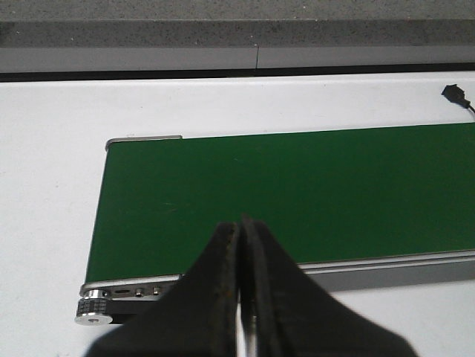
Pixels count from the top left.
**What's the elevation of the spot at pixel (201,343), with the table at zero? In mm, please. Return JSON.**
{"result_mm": 295}

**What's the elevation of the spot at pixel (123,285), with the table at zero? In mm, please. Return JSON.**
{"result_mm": 67}

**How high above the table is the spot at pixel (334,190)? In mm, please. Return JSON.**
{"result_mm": 66}

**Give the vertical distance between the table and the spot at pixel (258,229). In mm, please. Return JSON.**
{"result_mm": 259}

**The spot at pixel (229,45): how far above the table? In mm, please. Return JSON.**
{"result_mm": 56}

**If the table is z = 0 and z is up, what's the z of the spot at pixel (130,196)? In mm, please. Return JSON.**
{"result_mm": 66}

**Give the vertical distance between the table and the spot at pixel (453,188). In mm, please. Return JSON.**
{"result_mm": 67}

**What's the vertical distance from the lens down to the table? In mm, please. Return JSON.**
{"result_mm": 358}

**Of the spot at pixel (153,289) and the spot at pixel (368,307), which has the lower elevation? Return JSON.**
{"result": "spot at pixel (368,307)"}

